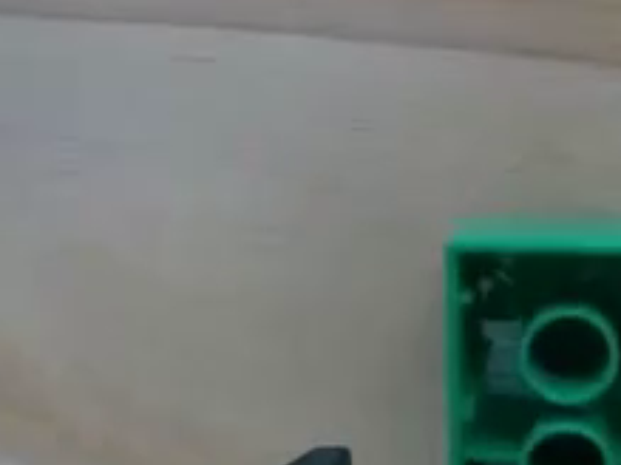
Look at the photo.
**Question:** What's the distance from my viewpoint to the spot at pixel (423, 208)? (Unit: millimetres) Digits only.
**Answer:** 148

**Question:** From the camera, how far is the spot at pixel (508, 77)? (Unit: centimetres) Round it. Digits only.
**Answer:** 14

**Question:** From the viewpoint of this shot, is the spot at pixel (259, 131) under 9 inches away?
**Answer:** Yes.

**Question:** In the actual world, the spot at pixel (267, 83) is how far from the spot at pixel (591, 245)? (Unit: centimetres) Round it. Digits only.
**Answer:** 6

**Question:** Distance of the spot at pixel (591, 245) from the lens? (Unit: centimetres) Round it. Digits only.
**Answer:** 12

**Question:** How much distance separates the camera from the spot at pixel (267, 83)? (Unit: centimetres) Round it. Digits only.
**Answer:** 15

